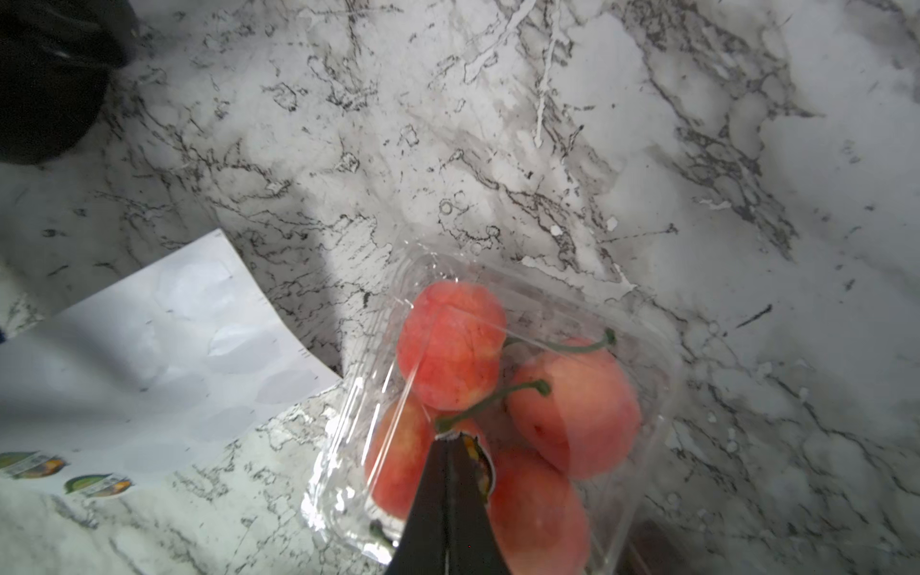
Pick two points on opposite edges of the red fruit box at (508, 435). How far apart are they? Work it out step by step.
Real size: about 13.6 cm
Edge pixels: (350, 377), (644, 486)
Size in pixels = sqrt((644 - 350)^2 + (486 - 377)^2) = 314 px
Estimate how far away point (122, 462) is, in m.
0.144
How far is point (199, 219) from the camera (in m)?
0.145
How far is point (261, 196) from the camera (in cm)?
14.5
